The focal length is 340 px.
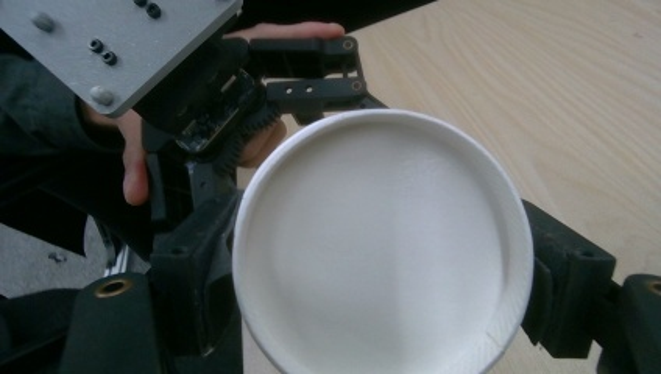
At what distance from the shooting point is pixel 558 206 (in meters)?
0.228

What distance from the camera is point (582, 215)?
22.0 cm

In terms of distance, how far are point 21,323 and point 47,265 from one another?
102.4 cm

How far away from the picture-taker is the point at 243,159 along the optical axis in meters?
0.183

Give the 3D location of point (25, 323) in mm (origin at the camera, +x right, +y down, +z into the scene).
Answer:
(-271, 121, 300)

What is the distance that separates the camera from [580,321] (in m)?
0.069

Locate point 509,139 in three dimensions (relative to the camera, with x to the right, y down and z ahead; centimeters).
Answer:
(14.4, -3.9, 27.0)

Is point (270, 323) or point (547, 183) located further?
point (547, 183)

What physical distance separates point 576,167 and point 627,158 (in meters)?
0.033

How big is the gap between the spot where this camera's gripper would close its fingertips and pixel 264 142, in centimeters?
9.5

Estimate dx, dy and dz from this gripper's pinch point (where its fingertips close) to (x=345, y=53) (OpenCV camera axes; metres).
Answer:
(-0.001, -0.074, 0.052)

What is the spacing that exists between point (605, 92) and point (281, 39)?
26.9 centimetres

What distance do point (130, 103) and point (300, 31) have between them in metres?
0.096

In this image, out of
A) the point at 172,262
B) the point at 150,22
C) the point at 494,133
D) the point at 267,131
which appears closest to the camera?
the point at 172,262

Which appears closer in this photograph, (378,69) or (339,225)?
(339,225)

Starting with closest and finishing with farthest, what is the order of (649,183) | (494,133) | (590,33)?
(649,183)
(494,133)
(590,33)

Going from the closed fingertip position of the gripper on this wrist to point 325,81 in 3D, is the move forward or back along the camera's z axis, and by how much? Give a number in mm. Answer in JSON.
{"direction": "forward", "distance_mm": 51}

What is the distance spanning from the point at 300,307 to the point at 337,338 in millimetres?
11

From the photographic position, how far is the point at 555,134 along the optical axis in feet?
0.856

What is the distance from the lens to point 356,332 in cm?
7.5

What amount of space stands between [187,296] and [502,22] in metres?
0.412

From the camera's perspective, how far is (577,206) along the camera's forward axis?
22.4cm

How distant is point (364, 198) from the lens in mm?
76

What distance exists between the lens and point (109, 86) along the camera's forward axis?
0.110 metres

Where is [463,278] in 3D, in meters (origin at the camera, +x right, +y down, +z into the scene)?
(0.030, 0.020, 0.076)

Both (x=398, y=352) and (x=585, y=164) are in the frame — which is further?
(x=585, y=164)

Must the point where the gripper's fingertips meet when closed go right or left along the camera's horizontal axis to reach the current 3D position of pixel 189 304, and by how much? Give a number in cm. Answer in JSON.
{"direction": "left", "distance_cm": 3.6}
